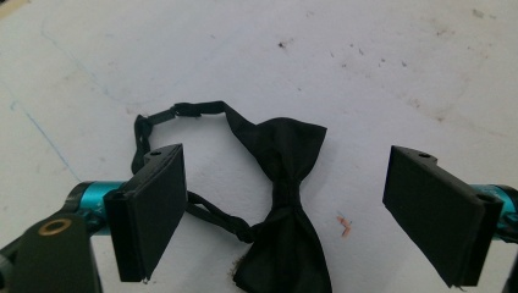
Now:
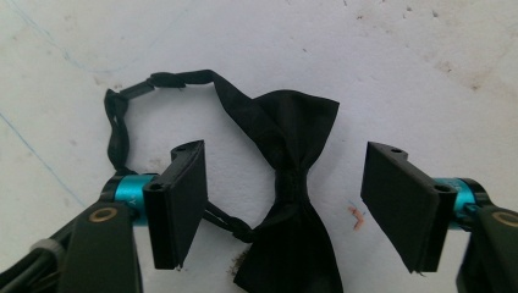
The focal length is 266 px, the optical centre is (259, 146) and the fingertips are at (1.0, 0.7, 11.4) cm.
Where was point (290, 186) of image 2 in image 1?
[285, 192]
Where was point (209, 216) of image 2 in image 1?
[214, 220]
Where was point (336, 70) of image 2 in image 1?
[325, 104]
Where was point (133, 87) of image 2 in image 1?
[159, 114]
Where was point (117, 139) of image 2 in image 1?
[141, 157]
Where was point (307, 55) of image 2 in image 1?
[301, 93]
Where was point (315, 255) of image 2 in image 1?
[307, 256]
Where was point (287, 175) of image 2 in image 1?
[282, 183]
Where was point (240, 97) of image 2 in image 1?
[245, 123]
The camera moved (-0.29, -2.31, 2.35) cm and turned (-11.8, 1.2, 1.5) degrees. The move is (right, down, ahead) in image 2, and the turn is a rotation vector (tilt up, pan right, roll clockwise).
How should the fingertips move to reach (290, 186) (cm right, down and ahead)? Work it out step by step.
Match in image 1: (285, 192)
Lens distortion: small
Without the rotation = (285, 192) rotated by (11.8, -1.2, -1.5) degrees = (280, 136)
Parallax in y = 136 - 186 = -50 px
Pixels from centre = 136 - 146 = -10 px
Depth = (focal length * move down - pixels from centre * move ahead) / parallax = (266 * (-2.31) - (-10) * 2.35) / (-50) = (-614.46 - (-23.5)) / (-50) = -590.96 / (-50) = 11.8 cm
Right of the camera = (x - centre x) * depth / focal length = (290 - 259) * 11.8 / 266 = 1.4 cm
Down from the camera = (y - centre y) * depth / focal length = (186 - 146) * 11.8 / 266 = 1.8 cm
Offset = (right, down, depth) - fingertips = (1.4, 1.8, 11.8) - (1.0, 0.7, 11.4) = (0.4, 1.1, 0.4) cm
Would the fingertips close on that exact spot? maybe
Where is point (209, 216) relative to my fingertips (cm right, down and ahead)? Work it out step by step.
Match in image 1: (214, 220)
Lens distortion: small
Without the rotation = (214, 220) rotated by (11.8, -1.2, -1.5) degrees = (211, 165)
Parallax in y = 165 - 216 = -51 px
Pixels from centre = 165 - 146 = 19 px
Depth = (focal length * move down - pixels from centre * move ahead) / parallax = (266 * (-2.31) - 19 * 2.35) / (-51) = (-614.46 - 44.65) / (-51) = -659.11 / (-51) = 12.9 cm
Right of the camera = (x - centre x) * depth / focal length = (209 - 259) * 12.9 / 266 = -2.4 cm
Down from the camera = (y - centre y) * depth / focal length = (216 - 146) * 12.9 / 266 = 3.4 cm
Offset = (right, down, depth) - fingertips = (-2.4, 3.4, 12.9) - (1.0, 0.7, 11.4) = (-3.4, 2.7, 1.5) cm
Would the fingertips close on that exact spot? no
